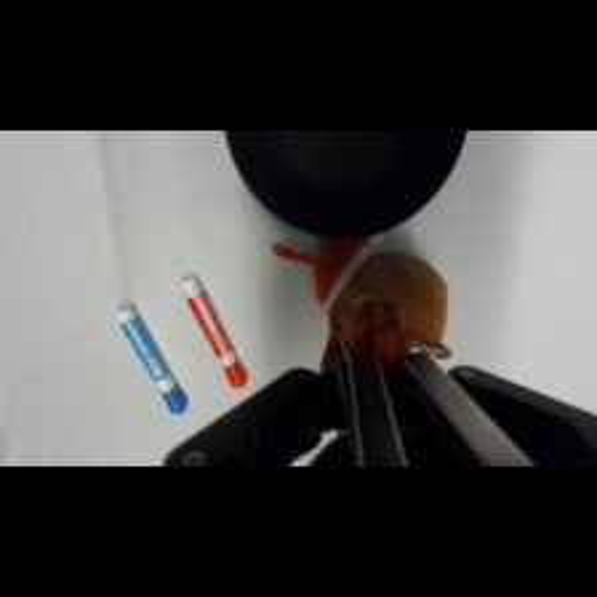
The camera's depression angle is 77 deg.
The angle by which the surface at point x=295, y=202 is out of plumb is 26 deg.
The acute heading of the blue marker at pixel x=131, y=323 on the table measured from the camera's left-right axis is 67 deg.
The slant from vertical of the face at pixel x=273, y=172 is 31 deg.
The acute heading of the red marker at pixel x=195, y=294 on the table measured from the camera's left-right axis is 67 deg.
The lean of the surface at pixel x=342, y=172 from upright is 89 deg.
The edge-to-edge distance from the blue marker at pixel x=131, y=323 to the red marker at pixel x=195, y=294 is 5 cm.
